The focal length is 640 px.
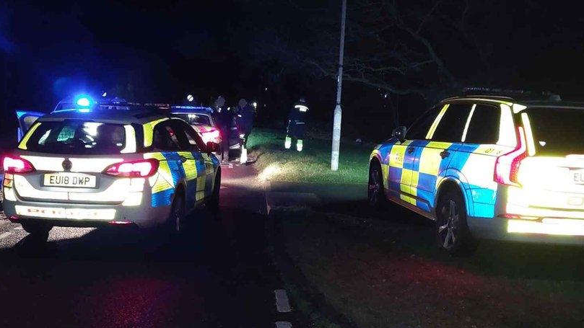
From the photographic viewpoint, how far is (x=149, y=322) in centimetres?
502

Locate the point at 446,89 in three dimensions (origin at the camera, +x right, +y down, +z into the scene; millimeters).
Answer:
(4737, -2280, 19320)

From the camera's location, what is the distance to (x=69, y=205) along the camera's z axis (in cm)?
670

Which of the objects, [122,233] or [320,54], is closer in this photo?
[122,233]

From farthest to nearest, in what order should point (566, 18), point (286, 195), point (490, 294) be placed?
point (566, 18), point (286, 195), point (490, 294)

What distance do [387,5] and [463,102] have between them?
11.1m

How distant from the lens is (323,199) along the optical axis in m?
11.1

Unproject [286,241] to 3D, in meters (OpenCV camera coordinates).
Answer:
(-0.07, 0.94, 7.70)

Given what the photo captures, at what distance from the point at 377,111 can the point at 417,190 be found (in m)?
34.5

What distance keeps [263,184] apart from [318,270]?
7525 millimetres

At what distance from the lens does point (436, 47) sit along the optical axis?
1938 centimetres

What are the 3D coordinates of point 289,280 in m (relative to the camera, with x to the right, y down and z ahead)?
(-0.02, 1.15, 6.27)

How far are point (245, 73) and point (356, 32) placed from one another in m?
35.1

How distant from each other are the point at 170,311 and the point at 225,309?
1.48 ft

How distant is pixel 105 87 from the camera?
4510 centimetres

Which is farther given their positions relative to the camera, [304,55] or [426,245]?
[304,55]

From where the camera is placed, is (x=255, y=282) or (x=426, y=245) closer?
(x=255, y=282)

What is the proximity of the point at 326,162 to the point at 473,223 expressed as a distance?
399 inches

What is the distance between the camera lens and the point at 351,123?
1632 inches

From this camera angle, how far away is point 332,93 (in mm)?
39959

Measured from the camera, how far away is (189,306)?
5.44 m

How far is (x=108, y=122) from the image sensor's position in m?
7.00

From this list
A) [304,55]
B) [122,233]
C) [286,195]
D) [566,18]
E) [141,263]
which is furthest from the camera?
[304,55]
